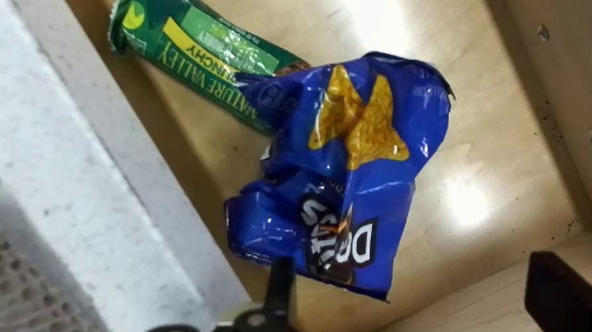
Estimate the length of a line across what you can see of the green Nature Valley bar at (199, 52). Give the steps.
Physical span ≈ 4.3 cm
Endpoints: (182, 84), (221, 16)
Apparent span = √((221 − 182)² + (84 − 16)²) = 78 px
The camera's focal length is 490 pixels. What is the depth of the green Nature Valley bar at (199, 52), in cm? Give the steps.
Depth = focal length × physical span / apparent span = 490 × 4.3 / 78 = 27.0 cm
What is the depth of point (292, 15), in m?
0.275
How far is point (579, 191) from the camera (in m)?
0.289
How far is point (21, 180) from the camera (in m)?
0.147
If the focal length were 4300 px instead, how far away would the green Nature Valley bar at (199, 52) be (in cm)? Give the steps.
Depth = focal length × physical span / apparent span = 4300 × 4.3 / 78 = 237.1 cm
